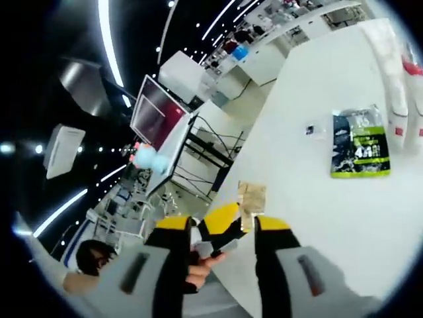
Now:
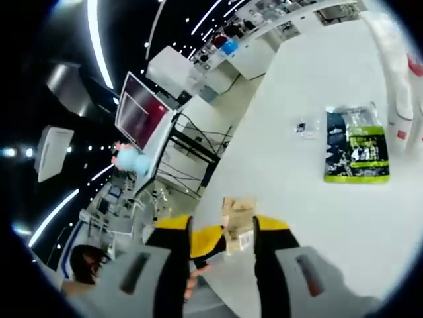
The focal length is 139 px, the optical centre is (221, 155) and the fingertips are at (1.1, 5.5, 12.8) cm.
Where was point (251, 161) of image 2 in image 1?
[264, 162]
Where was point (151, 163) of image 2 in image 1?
[168, 163]
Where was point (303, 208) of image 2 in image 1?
[311, 203]
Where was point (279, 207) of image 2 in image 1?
[288, 203]
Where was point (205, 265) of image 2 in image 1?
[220, 254]
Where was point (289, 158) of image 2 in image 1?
[299, 157]
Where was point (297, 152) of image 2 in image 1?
[306, 152]
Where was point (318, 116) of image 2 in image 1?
[325, 119]
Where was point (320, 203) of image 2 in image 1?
[326, 197]
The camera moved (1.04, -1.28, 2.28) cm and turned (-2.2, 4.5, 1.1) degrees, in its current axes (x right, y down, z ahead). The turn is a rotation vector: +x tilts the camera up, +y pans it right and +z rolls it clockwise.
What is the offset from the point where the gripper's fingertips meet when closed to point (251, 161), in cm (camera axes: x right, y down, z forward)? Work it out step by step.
Same point in image 1: (264, 162)
Lens distortion: small
With the camera's turn undone = (264, 162) rotated by (2.2, -4.5, -1.1) degrees = (252, 156)
Shift in y = 156 - 161 = -5 px, too small to triangulate
Estimated depth: about 31.9 cm
Right of the camera: about 7.1 cm
Down from the camera: about 1.6 cm
From the fingertips = (right, down, depth) - fingertips = (7.1, 1.6, 31.9) - (1.1, 5.5, 12.8) = (6.0, -3.9, 19.1) cm
Would closing now pinch that exact spot? no
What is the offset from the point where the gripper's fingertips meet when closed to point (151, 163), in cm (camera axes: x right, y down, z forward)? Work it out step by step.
Same point in image 1: (168, 163)
Lens distortion: small
With the camera's turn undone = (168, 163) rotated by (2.2, -4.5, -1.1) degrees = (155, 159)
Shift in x = 155 - 151 = 4 px, too small to triangulate
Estimated depth: about 31.7 cm
Right of the camera: about -17.7 cm
Down from the camera: about 2.2 cm
From the fingertips = (right, down, depth) - fingertips = (-17.7, 2.2, 31.7) - (1.1, 5.5, 12.8) = (-18.8, -3.3, 18.9) cm
Would closing now pinch that exact spot? no
